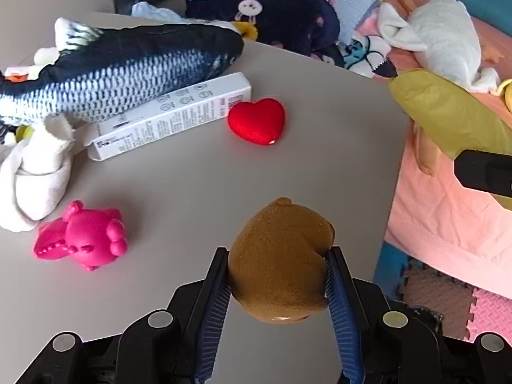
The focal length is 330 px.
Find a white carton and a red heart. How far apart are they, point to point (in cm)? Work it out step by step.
White carton: pixel (179, 114), depth ≈ 25.0 cm
Red heart: pixel (256, 119), depth ≈ 25.5 cm
Gap across the image ≈ 6.3 cm
Depth gap = 25.5 - 25.0 = 0.5 cm
Straight-line distance = sqrt(gap across the image^2 + depth gap^2) = sqrt(6.3^2 + 0.5^2) = 6.3 cm
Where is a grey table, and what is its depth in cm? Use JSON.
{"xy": [321, 104], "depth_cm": 30.7}
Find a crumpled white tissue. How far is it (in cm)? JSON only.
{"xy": [21, 180], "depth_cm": 17.2}
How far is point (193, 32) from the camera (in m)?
0.240
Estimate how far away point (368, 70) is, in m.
0.744
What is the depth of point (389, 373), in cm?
6.2
